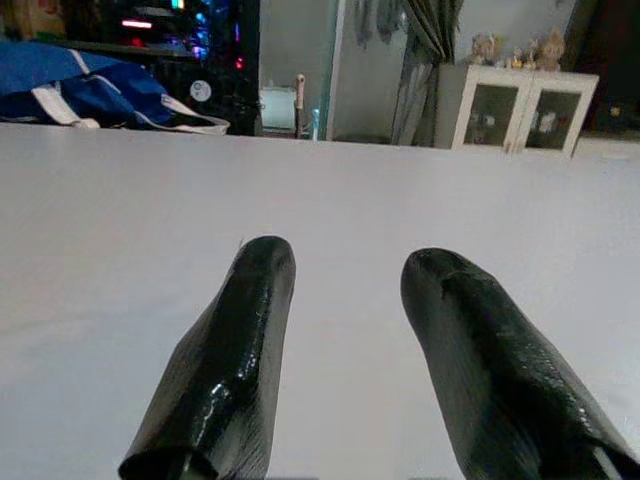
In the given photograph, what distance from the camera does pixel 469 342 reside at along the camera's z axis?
0.225ft

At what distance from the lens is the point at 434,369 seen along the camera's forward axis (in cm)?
8.7

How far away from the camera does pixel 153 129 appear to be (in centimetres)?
79.5

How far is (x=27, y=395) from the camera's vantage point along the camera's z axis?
0.17 meters

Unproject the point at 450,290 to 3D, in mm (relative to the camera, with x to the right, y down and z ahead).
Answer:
(25, 11, 79)

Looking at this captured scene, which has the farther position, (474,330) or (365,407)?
(365,407)

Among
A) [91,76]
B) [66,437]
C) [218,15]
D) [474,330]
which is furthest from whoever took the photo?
[218,15]

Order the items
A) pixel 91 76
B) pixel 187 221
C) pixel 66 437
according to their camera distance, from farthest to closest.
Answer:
pixel 91 76, pixel 187 221, pixel 66 437

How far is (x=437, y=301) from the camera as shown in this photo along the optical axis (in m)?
0.08

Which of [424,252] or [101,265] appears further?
[101,265]

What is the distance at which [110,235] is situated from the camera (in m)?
0.31

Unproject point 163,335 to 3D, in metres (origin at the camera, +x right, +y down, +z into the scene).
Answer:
(-0.081, 0.052, 0.207)

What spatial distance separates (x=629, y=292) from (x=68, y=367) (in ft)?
1.14

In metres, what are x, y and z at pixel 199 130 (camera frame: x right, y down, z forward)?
(-0.240, -0.206, 0.801)

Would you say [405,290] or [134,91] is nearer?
[405,290]

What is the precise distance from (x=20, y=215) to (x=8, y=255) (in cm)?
7.6

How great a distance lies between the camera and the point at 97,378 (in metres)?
0.18

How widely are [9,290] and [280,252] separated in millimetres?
221

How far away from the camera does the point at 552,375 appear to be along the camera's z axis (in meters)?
0.06

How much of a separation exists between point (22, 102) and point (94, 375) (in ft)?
2.52

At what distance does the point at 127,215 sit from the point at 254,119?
82.2cm

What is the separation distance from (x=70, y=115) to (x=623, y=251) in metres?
0.85

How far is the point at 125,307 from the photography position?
226 mm
